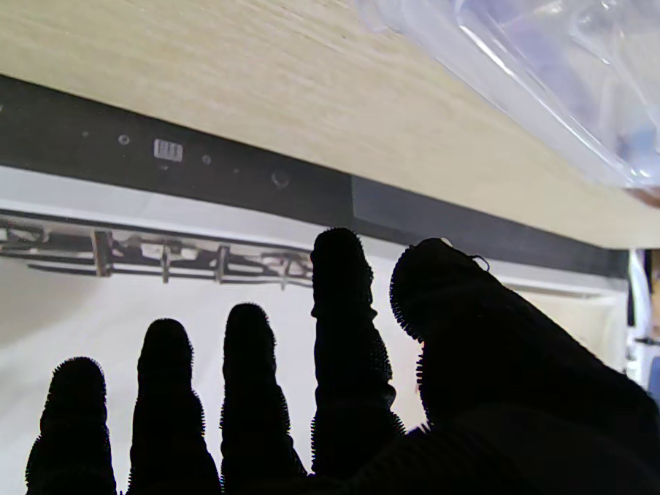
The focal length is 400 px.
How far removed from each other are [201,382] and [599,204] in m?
0.536

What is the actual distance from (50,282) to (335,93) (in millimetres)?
255

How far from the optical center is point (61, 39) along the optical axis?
0.225 metres

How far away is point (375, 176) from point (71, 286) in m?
0.340

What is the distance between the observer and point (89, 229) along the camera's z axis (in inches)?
11.78

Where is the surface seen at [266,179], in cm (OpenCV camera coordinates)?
(-6.9, -7.2, 42.0)

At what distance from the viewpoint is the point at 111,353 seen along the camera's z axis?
0.986 ft

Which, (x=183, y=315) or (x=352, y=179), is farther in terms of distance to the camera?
(x=352, y=179)

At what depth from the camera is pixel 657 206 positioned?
553 mm

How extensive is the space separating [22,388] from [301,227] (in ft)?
0.965

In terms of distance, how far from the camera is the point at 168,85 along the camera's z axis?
280 mm

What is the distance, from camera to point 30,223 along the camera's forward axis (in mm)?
272

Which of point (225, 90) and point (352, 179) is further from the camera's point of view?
point (352, 179)

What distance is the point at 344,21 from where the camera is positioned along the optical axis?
21.1cm

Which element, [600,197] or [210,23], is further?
[600,197]

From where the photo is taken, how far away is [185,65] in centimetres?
25.3

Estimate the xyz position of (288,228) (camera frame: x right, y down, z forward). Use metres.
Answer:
(-0.047, -0.021, 0.434)

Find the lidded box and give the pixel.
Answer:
(588, 83)
